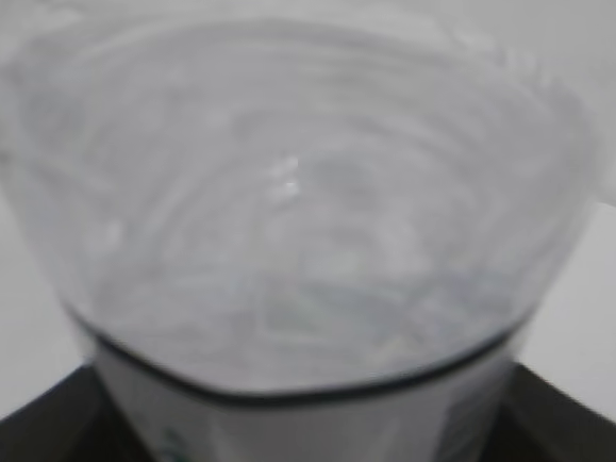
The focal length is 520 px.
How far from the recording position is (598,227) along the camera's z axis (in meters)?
0.379

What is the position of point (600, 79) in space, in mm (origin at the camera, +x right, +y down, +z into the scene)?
(210, -109, 378)

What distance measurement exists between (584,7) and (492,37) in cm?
6.3

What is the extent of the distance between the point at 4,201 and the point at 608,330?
0.364 metres

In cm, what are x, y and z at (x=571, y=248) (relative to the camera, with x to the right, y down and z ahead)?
(17.6, 1.2, 35.4)

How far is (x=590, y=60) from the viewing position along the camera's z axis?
0.375 metres

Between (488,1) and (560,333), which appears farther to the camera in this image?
(488,1)

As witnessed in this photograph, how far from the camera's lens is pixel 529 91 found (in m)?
0.400

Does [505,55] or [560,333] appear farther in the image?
[505,55]

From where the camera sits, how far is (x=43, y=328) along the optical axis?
0.253 m

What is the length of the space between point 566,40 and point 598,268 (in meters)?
0.164

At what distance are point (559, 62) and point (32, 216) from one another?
373mm

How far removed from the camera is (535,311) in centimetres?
30.6

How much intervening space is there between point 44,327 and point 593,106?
38.9 centimetres

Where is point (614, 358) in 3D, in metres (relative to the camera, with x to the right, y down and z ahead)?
(0.160, 0.066, 0.279)

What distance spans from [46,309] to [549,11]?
0.376 m

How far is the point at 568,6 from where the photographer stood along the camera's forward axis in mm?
364

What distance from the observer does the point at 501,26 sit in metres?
0.392

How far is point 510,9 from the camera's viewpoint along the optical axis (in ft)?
1.257

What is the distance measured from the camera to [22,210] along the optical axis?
0.312m
